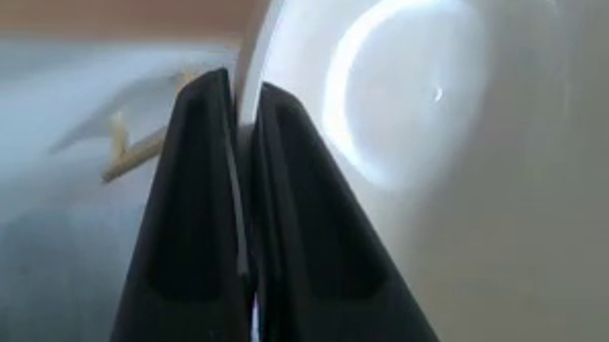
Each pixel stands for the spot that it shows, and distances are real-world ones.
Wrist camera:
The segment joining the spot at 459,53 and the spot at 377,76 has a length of 0.9in.
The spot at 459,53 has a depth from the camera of 7.0in.
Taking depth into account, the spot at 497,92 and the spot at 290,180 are 4.1in apart.
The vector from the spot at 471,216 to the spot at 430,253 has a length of 0.6in.
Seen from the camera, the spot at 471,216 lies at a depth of 7.3in.
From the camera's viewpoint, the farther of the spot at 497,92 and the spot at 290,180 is the spot at 497,92.
